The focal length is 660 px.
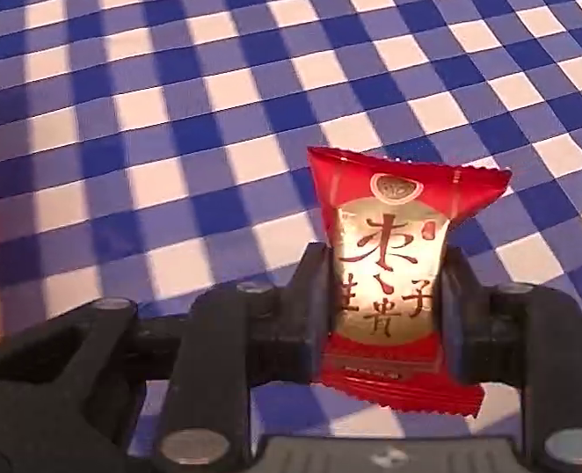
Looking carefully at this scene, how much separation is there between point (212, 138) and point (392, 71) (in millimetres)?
121

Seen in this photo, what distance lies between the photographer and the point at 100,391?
0.082m

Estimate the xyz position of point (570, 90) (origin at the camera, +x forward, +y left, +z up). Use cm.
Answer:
(38.8, -17.9, 9.1)

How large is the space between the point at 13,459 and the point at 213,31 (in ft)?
1.257

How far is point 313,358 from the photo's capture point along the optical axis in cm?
10.0

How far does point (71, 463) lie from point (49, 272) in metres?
0.278

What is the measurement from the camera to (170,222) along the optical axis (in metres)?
0.340

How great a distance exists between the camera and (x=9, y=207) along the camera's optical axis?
343mm

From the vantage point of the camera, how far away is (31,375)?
3.46 inches

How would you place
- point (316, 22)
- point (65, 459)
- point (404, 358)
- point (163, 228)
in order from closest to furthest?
point (65, 459), point (404, 358), point (163, 228), point (316, 22)

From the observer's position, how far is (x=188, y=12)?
0.422m

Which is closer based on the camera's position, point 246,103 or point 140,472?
point 140,472

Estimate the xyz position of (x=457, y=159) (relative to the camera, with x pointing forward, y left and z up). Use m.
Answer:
(0.360, -0.093, 0.042)

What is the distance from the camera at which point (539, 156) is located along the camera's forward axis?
1.183ft

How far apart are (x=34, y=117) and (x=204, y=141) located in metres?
0.109

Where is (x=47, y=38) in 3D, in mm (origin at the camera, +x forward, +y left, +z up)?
(410, 168, 125)

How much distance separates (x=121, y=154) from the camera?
1.190 ft

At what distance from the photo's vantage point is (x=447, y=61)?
15.81 inches

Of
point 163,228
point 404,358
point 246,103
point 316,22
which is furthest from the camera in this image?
point 316,22

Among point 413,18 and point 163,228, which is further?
point 413,18

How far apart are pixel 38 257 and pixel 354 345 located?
0.761ft

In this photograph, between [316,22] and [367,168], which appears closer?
[367,168]

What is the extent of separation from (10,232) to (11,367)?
0.274 meters
